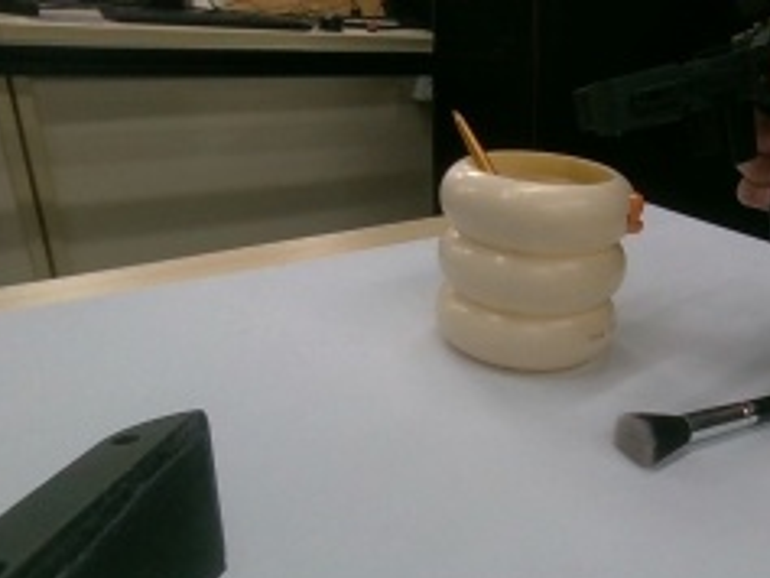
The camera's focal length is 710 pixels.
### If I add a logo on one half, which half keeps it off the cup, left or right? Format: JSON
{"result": "left"}

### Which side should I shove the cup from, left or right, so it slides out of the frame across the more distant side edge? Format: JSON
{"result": "right"}

